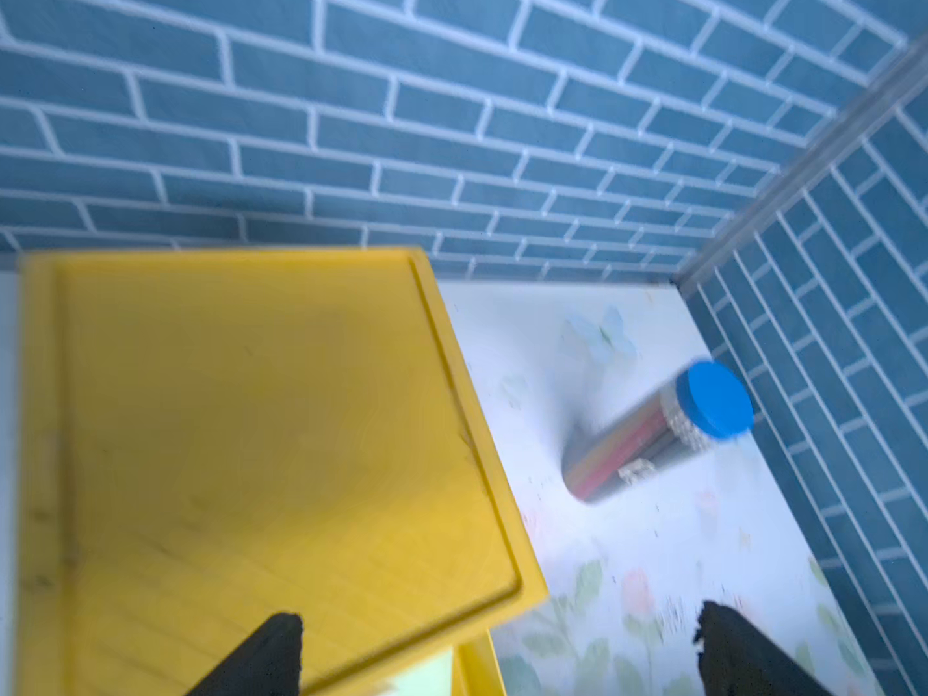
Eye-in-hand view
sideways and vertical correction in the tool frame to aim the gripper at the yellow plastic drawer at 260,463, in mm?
left by 101mm and down by 30mm

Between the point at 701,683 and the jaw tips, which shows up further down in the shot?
the point at 701,683

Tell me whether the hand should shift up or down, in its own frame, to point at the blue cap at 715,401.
down

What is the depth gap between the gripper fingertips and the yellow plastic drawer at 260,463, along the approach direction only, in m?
about 0.086m

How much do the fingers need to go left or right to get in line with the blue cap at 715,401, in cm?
right by 17.4cm

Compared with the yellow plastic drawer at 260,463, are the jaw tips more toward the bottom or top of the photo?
bottom

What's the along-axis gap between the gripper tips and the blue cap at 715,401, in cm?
about 24.0cm

